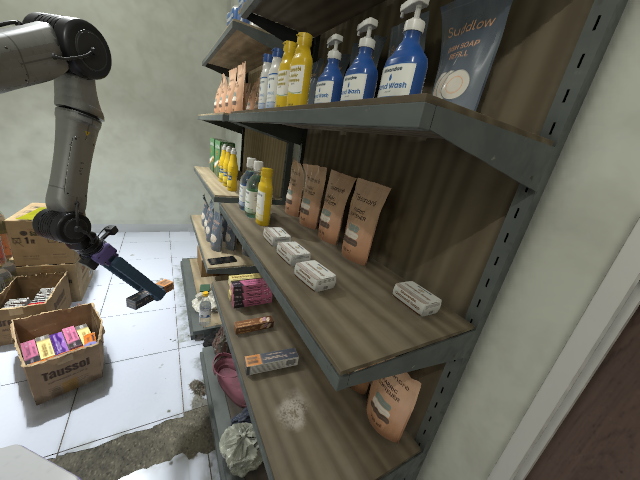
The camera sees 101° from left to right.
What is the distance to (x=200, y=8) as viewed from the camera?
242.0 centimetres

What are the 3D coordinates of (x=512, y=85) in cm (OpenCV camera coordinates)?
(37.5, -30.1, 51.7)

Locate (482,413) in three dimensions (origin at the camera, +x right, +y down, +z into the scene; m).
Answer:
(0.368, 0.393, 0.601)

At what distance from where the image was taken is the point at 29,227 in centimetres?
144.6

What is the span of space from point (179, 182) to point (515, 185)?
3.05 metres

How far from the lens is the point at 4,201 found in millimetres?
2269

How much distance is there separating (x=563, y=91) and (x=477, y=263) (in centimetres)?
33.6

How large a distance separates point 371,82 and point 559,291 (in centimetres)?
51.5

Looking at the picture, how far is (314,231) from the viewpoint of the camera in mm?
1017

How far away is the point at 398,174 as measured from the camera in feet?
2.54

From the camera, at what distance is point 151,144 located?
102.91 inches

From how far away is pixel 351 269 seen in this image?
29.33 inches

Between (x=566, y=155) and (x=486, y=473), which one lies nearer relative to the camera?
(x=566, y=155)

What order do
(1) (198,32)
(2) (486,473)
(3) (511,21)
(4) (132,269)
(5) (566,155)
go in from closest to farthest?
(5) (566,155) < (3) (511,21) < (2) (486,473) < (4) (132,269) < (1) (198,32)

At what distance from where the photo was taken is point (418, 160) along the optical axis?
0.71 metres

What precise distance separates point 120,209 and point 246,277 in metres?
2.31

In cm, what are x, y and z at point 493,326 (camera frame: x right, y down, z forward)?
(37.6, 18.8, 57.6)

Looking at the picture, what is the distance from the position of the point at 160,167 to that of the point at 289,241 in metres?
2.56

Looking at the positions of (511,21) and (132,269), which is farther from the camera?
(132,269)

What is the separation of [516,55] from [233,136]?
2.49 m

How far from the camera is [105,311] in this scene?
5.394 ft

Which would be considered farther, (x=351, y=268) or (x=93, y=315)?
(x=93, y=315)

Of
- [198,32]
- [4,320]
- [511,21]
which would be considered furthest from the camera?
[198,32]
